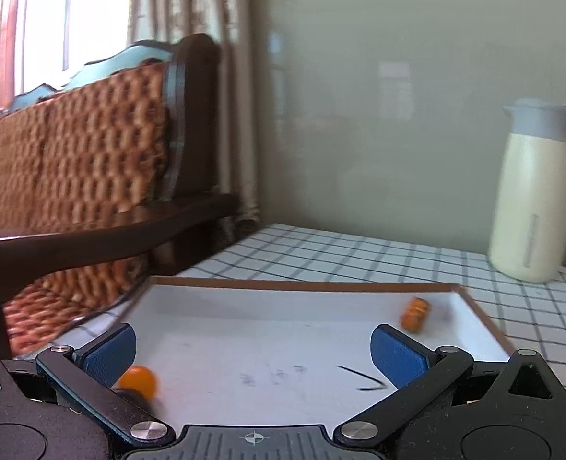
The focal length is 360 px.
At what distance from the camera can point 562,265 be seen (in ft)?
1.666

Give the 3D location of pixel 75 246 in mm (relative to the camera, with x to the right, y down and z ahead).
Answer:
(-251, 19, 383)

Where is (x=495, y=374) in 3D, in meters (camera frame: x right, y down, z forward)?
(0.059, 0.038, 0.079)

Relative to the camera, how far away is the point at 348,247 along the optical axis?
60.5cm

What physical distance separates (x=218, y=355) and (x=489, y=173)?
1.791 ft

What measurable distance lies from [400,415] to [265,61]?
75.5 centimetres

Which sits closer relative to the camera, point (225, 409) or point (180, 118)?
point (225, 409)

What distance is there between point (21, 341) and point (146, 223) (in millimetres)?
331

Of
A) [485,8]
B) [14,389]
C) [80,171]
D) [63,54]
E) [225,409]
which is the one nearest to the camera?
[14,389]

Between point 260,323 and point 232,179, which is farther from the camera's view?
point 232,179

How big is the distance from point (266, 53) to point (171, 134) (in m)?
0.273

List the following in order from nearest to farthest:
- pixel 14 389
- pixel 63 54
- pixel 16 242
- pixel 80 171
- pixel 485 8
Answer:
pixel 14 389 < pixel 16 242 < pixel 485 8 < pixel 80 171 < pixel 63 54

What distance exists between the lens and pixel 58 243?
358 millimetres

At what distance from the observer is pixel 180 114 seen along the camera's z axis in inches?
24.31

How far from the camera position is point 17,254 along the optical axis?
0.306m

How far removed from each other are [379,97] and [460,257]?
1.059ft

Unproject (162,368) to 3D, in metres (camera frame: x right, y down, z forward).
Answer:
(-0.103, 0.120, 0.283)

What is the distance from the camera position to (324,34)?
0.637 m

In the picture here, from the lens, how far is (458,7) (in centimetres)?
51.0

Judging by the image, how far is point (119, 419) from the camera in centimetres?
5.9

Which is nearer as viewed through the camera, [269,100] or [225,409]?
[225,409]

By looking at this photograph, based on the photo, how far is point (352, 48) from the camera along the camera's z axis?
0.621 meters

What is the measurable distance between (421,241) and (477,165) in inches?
7.02
